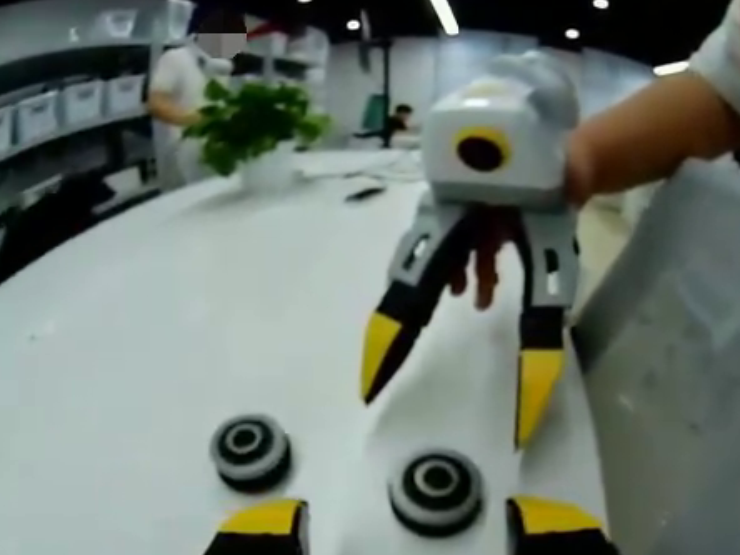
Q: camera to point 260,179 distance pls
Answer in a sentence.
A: It's roughly 81.0 cm from the lens.
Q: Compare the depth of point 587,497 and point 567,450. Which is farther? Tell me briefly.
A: Point 567,450, by depth.
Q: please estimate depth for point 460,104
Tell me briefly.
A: About 15.0 cm.
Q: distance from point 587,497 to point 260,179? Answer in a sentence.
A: The distance is about 85.2 cm.
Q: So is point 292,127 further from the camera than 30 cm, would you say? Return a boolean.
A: true
